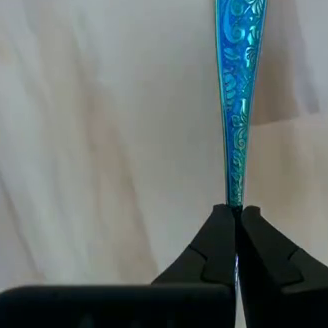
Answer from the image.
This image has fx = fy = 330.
Estimate the distance between the camera and the blue-handled fork at (236, 94). (in inches)
4.0

Check which of the surface at (316, 236) and the surface at (22, 242) is farther from the camera.
surface at (22, 242)

How far apart, point to point, are the surface at (22, 242) and the blue-handled fork at (236, 94)? (in inches)
4.3

depth from camera for the surface at (307, 238)
(in inches)
4.7

